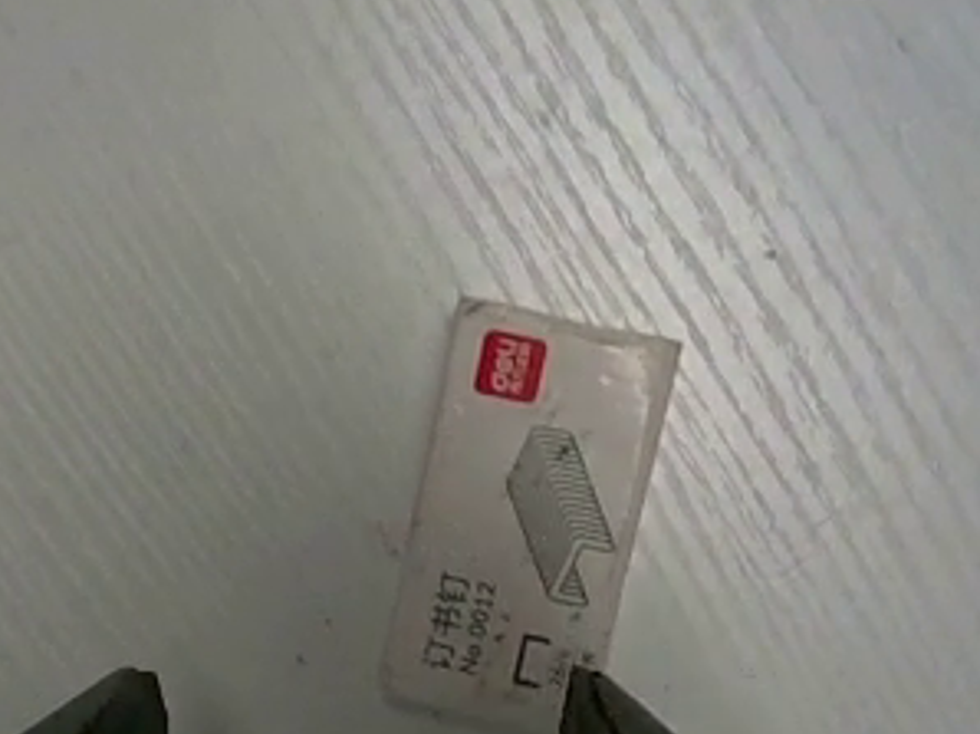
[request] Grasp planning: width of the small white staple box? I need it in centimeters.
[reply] 2.9 centimetres.
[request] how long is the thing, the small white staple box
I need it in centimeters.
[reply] 5.3 centimetres.
